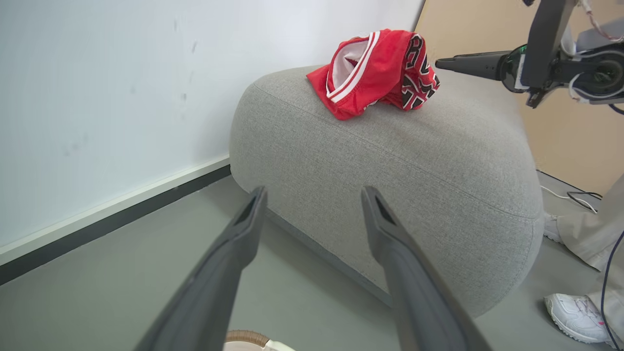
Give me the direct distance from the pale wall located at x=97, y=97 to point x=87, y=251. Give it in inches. Roughly 11.6 in.
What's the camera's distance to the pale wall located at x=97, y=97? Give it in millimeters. It's about 362 mm away.
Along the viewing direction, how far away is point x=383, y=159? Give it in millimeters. Estimated at 346 mm.
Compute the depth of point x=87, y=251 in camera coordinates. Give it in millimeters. That's 438 mm.
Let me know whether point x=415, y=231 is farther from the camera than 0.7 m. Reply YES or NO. NO.
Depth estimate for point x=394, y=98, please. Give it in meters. 0.390 m from the camera.
